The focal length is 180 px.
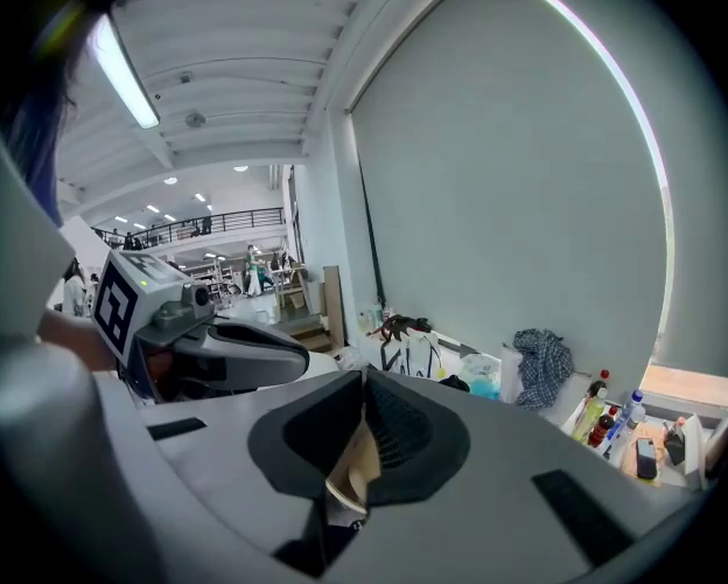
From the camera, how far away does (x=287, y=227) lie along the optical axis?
246.59 inches

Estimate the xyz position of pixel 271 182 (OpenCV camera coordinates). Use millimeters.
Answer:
(-3699, -4320, 5875)

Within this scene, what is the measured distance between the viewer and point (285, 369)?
0.128 m

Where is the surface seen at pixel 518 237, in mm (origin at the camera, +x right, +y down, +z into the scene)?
(589, -203, 529)

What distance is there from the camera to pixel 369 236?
1.556 meters

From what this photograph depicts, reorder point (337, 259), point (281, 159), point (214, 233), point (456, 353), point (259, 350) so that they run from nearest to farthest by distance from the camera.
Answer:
point (259, 350)
point (456, 353)
point (337, 259)
point (281, 159)
point (214, 233)

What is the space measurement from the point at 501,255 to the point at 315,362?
1120mm

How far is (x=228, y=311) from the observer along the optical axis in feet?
12.632

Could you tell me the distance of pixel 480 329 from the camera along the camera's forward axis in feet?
2.532

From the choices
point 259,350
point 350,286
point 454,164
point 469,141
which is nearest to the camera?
point 259,350

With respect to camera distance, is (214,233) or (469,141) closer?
(469,141)

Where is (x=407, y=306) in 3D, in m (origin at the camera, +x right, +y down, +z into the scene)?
(0.323, 0.108, 1.283)

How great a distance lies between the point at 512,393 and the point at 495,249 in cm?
57.8

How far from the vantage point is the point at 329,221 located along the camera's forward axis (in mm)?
1739

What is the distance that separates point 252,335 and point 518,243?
0.829 m

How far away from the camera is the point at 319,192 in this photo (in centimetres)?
187.0

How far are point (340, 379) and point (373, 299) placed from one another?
154.6 cm

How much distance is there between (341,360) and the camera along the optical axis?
1336 millimetres

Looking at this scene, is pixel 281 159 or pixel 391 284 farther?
pixel 281 159

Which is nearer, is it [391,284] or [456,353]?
[456,353]

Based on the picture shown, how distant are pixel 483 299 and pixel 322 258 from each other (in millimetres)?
1914

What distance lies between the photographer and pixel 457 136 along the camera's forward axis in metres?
0.601

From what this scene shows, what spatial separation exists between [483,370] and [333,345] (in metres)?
1.745
